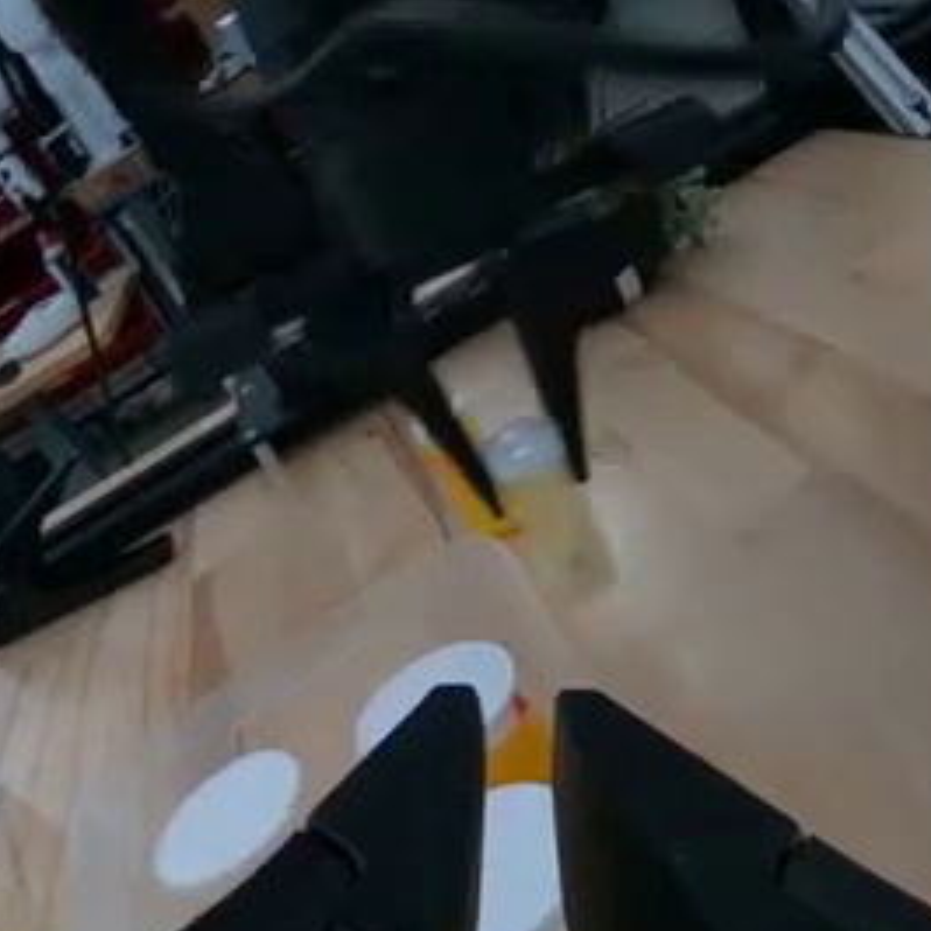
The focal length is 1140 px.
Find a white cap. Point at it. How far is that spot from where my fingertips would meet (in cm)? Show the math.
Where the fingertips would meet: pixel (538, 753), depth ≈ 11.0 cm
White cap: pixel (232, 817), depth ≈ 29.1 cm
Forward = object depth − fingertip depth = 29.1 − 11.0 = 18.1 cm
Right of the fingertips ≈ -6.1 cm
Down from the fingertips ≈ 4.8 cm
Distance = √(forward² + right² + down²) = √(18.1² + (-6.1)² + 4.8²) = 19.7 cm
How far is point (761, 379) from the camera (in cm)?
49.3
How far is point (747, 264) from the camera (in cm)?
60.2
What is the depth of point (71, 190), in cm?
225.1
